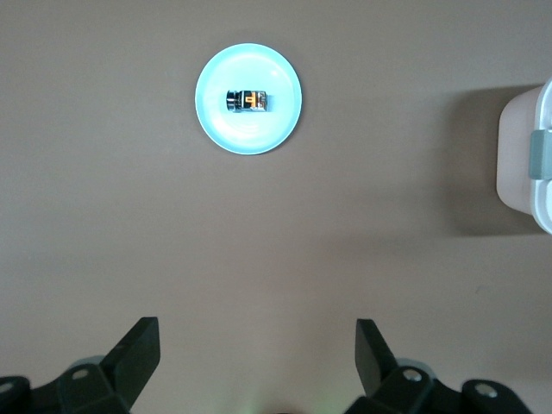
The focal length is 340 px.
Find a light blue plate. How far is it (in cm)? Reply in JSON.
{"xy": [246, 66], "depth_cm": 57.8}
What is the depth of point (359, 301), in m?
0.638
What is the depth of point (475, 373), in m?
0.648
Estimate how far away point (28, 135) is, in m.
0.625
